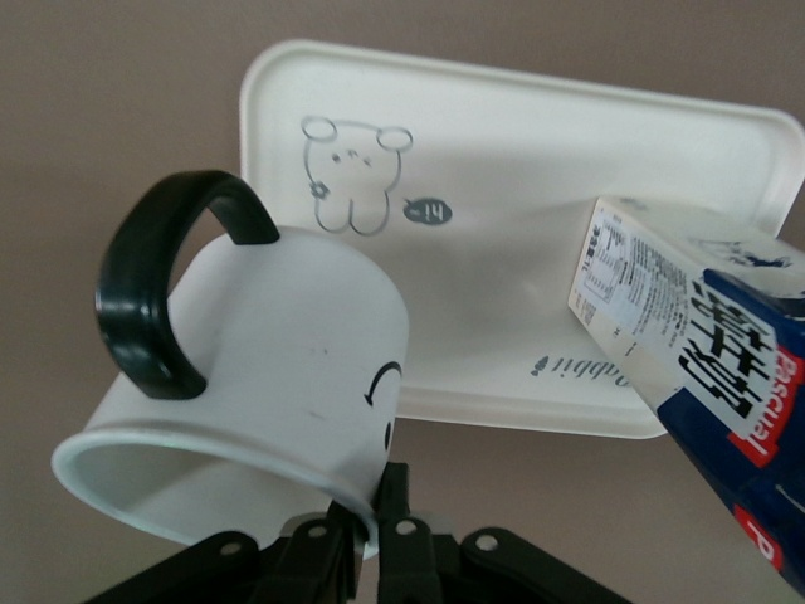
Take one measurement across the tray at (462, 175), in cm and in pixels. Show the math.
Real size ~ 22.2 cm
Opposite edges: (479, 424), (531, 74)
Size in pixels = sqrt((531 - 479)**2 + (424 - 74)**2) = 354 px
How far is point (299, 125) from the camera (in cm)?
26.0
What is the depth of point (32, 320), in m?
0.313
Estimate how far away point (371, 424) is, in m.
0.138
